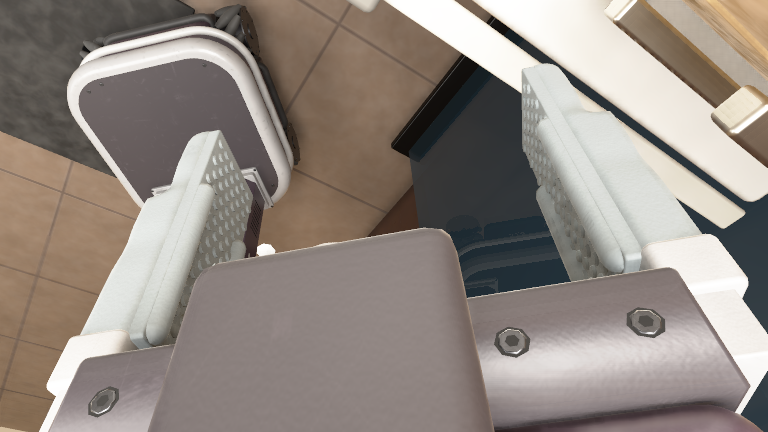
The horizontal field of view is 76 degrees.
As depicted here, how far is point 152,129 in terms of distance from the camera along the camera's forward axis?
3.577 feet

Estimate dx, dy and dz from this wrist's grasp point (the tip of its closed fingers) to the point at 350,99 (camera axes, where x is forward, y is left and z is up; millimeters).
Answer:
(1184, 88, 291)

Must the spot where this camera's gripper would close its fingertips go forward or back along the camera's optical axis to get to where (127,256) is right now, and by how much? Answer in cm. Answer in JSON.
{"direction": "back", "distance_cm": 4.2}

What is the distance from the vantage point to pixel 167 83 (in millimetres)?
1021

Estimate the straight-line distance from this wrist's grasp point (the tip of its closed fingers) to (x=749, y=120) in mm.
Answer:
135

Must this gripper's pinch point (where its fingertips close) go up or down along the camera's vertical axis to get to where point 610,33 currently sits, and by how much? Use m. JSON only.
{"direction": "up", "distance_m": 0.101}

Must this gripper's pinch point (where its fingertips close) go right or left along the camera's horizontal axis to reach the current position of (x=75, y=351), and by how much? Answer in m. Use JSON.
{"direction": "left", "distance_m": 0.056}

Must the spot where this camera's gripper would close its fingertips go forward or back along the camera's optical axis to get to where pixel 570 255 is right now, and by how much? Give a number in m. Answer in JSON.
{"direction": "back", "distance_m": 0.038}

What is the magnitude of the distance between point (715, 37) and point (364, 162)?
117.4cm

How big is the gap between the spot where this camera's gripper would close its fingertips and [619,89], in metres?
0.287

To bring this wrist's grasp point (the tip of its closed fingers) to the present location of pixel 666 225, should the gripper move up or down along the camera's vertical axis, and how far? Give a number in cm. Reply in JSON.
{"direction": "down", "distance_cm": 2.7}

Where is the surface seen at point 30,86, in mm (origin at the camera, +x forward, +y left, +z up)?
(1265, 905, 332)

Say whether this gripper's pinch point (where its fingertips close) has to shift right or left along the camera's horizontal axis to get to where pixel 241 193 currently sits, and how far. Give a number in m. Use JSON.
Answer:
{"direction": "left", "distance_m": 0.043}

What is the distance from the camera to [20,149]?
55.23 inches

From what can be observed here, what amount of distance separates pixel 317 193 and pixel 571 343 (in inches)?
59.42

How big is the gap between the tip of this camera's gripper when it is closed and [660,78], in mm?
304

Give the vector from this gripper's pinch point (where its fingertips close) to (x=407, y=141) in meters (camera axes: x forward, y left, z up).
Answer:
(1.252, -0.070, 0.188)

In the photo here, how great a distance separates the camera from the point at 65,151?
1.399 meters

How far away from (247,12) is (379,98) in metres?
0.392

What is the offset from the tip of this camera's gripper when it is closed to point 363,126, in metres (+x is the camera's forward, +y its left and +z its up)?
(1.242, 0.055, 0.228)
